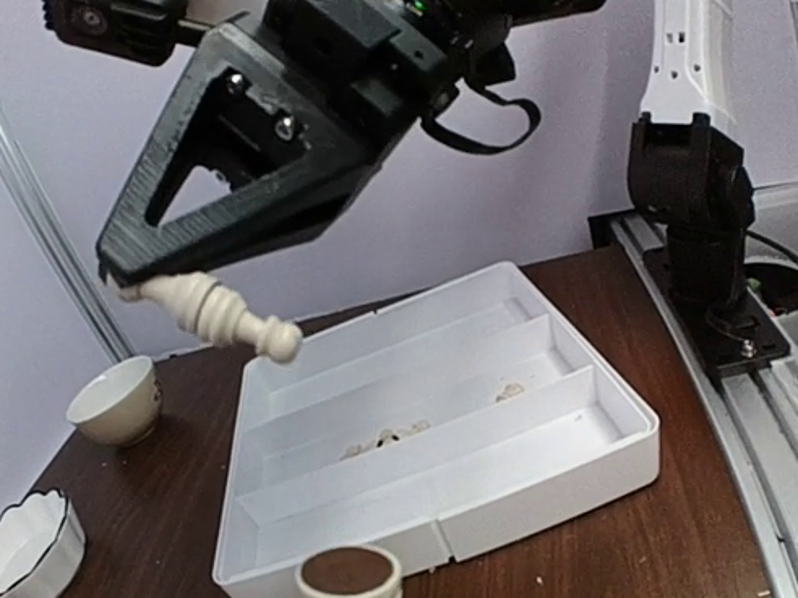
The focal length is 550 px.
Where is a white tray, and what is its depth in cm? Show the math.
Pixel: (500, 472)
Edges: (222, 511), (607, 363)
Apparent span = sqrt((607 - 222)^2 + (511 - 363)^2) = 412 px
Real span ≈ 27.0 cm
Depth = focal length * real span / apparent span = 550 * 27.0 / 412 = 36.0 cm
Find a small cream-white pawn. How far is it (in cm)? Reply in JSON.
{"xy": [347, 587], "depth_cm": 7.6}
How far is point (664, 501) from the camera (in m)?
0.27
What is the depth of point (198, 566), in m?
0.38
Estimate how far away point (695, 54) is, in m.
0.28
